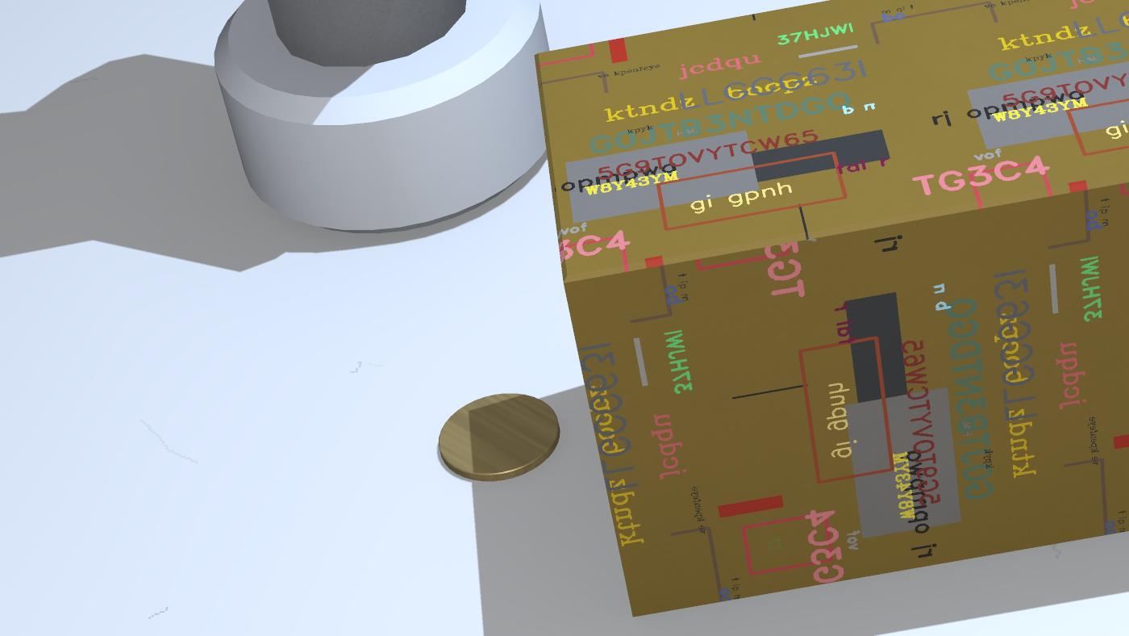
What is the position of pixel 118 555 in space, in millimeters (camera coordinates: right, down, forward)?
(-84, 44, 533)

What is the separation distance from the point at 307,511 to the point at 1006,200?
156 mm

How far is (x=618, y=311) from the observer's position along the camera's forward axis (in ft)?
1.494

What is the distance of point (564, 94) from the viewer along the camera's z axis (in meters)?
0.490

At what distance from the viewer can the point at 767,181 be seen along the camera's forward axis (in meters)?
0.462

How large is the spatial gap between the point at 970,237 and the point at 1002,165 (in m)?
0.013

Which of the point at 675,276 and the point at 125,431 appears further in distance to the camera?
the point at 125,431

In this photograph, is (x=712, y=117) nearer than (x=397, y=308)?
Yes

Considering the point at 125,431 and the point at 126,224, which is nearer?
the point at 125,431

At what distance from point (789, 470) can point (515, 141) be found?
0.140 m

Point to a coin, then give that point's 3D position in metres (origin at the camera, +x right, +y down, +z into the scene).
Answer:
(499, 437), at (-0.012, 0.022, 0.539)

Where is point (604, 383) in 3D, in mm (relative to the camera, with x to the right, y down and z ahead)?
(7, 11, 464)

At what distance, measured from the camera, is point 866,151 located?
46.4 cm

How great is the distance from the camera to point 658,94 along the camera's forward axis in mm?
486

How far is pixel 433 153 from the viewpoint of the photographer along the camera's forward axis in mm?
583

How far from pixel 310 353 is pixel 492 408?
0.046 m

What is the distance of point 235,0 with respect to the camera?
0.682m

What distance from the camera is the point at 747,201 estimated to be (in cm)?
45.8
